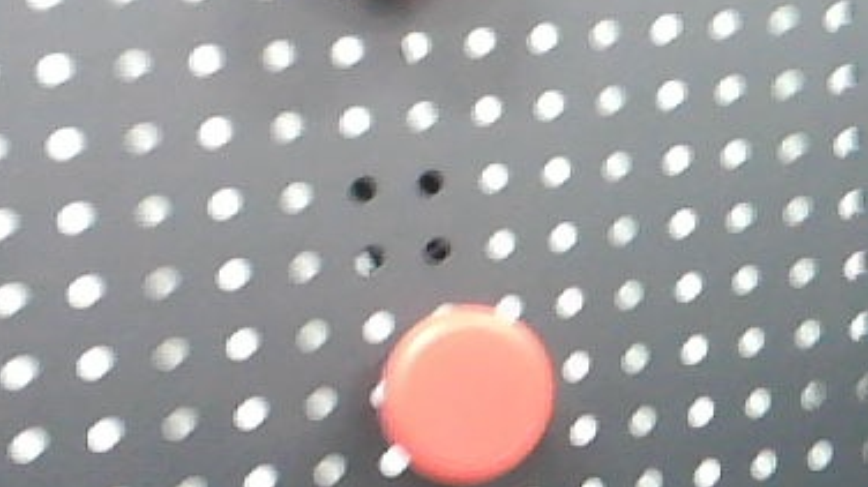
Set the gripper width for the red button seen at (472,375): how wide is it, in cm?
3.9cm
Work out how far the red button seen at (472,375) is from the black pegboard seen at (774,105). (in cm)
10.6cm
